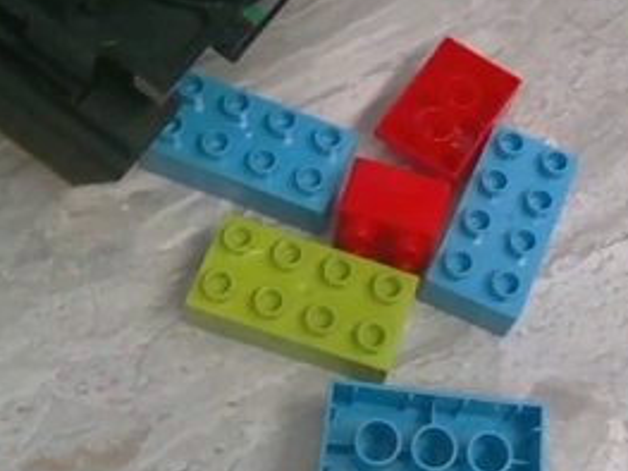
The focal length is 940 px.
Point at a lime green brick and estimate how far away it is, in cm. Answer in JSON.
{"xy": [278, 290], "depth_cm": 27.9}
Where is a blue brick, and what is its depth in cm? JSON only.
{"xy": [416, 450], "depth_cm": 26.7}
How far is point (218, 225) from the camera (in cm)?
30.9
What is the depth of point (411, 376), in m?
0.296
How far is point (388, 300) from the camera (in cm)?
28.3
